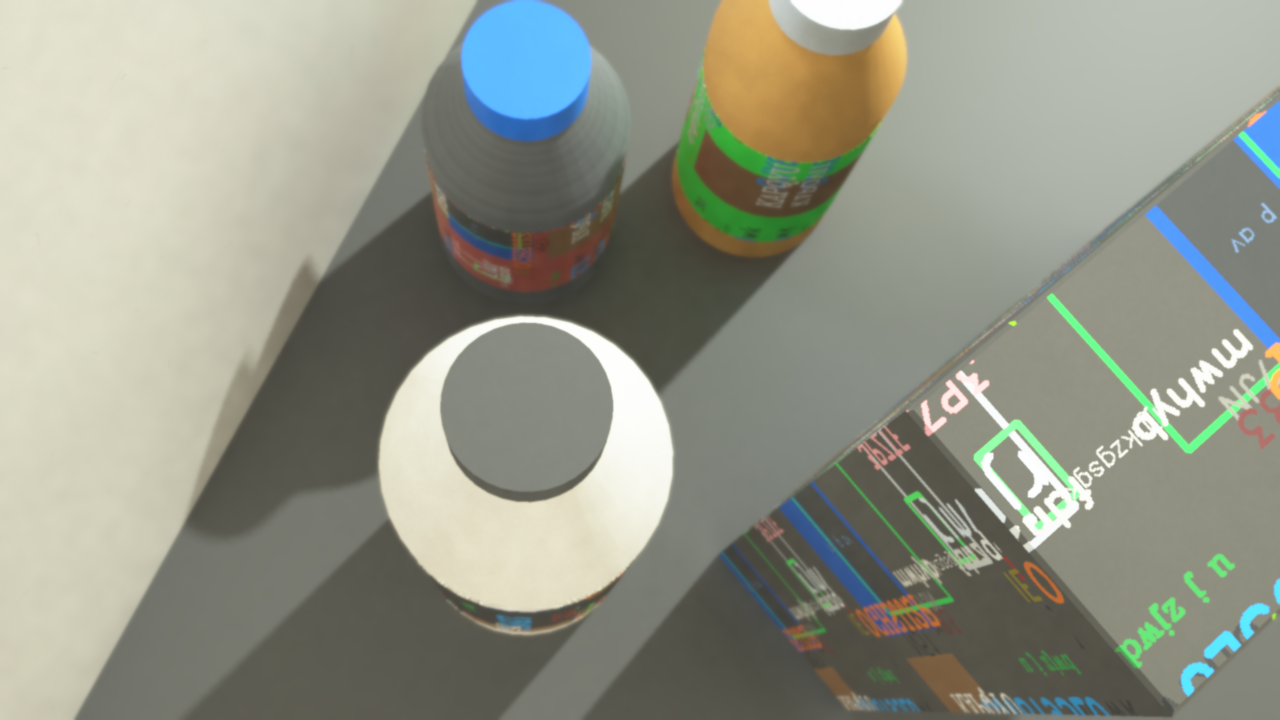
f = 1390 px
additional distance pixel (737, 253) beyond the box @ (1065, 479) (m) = 0.226
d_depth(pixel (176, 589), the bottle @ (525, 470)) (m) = 0.160
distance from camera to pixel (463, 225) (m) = 0.370
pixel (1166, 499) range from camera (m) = 0.207
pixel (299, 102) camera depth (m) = 0.335
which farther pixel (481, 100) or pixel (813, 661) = pixel (813, 661)
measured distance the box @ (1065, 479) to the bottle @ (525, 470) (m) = 0.088
